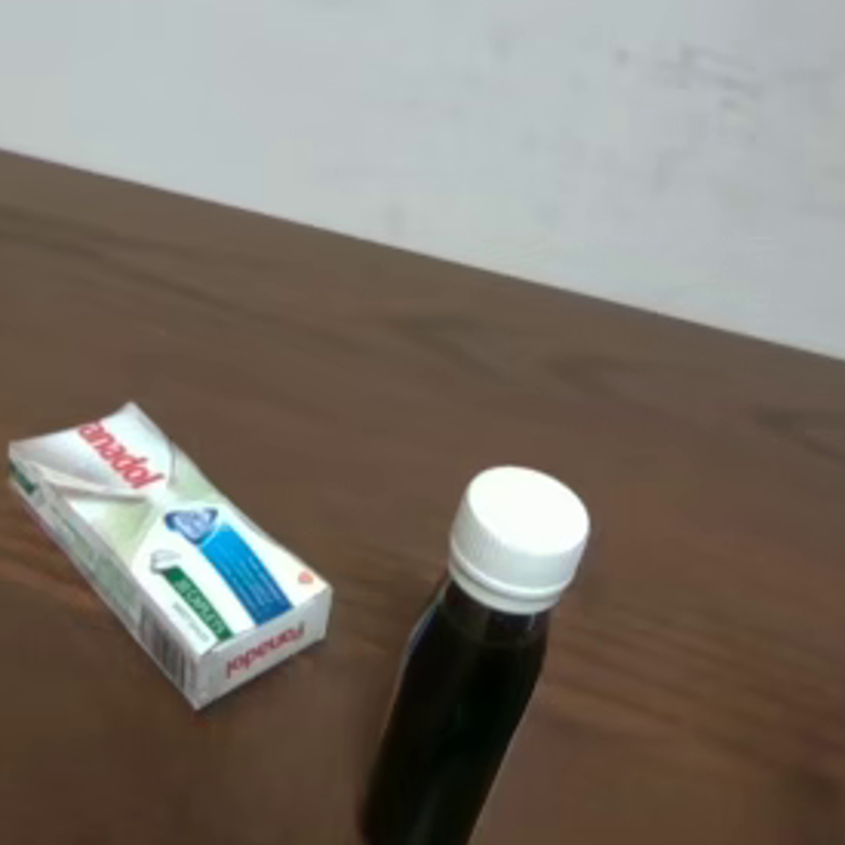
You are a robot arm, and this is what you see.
### Turn this picture upside down. Is the smooth white Panadol packet seen at (216, 597) then on the right or left of the white cap seen at (523, 517)?
Right

### Suppose the smooth white Panadol packet seen at (216, 597) gets towed away from the white cap seen at (523, 517). Which side of the smooth white Panadol packet seen at (216, 597) is at the back, right or left?
Right

